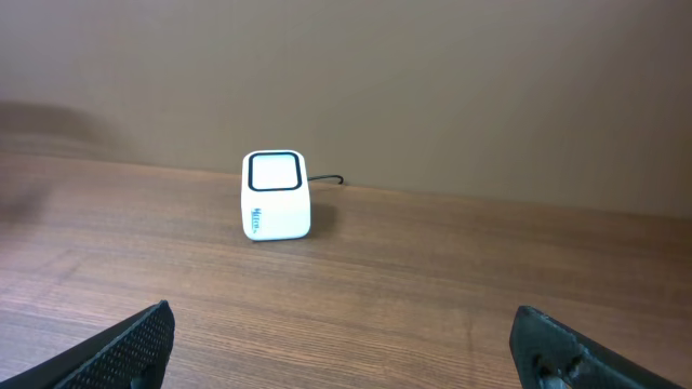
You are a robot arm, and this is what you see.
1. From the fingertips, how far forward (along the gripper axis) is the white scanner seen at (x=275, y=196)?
343 mm
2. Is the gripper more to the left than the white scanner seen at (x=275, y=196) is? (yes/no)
No
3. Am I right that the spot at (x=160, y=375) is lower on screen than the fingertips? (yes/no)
Yes
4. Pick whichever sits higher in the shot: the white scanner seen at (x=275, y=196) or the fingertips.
The white scanner seen at (x=275, y=196)
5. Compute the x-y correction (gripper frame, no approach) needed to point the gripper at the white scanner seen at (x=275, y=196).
Left: 90 mm, down: 122 mm
